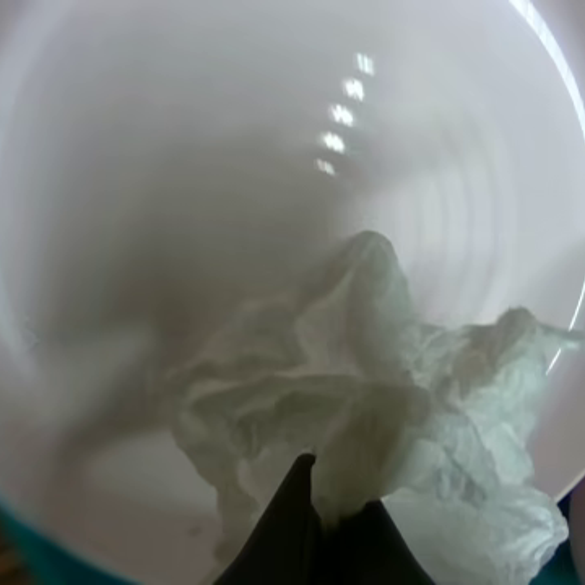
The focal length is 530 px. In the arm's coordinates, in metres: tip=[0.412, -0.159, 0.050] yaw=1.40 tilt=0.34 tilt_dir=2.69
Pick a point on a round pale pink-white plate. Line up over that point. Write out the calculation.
Round pale pink-white plate: pixel (132, 195)
Going straight down, the gripper lands at: (317, 448)
Error right in the image ≈ -0.043 m
Error up in the image ≈ 0.051 m
Image right, in the arm's axes = (cos(yaw), sin(yaw)) = (cos(1.40), sin(1.40)) = (0.170, 0.985)
Image up, in the arm's axes = (-sin(yaw), cos(yaw)) = (-0.985, 0.170)
Move = error right · image right + error up · image up = -0.043 · (0.170, 0.985) + 0.051 · (-0.985, 0.170) = (-0.058, -0.034) m
New position = tip + move = (0.412, -0.159) + (-0.058, -0.034) = (0.354, -0.193) m
Length of the move = √((-0.058)² + (-0.034)²) = 0.067 m
Lined up before the move (within 0.02 m)? 0.067 ≥ 0.02, so no
